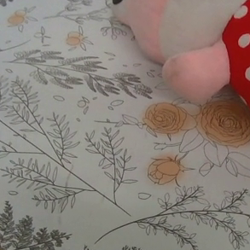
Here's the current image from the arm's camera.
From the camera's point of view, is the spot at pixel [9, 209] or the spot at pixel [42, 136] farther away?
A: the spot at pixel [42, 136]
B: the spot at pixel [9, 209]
A
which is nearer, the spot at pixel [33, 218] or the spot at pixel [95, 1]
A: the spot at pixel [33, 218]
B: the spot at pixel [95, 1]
A
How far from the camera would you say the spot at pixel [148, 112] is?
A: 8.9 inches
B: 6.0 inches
A
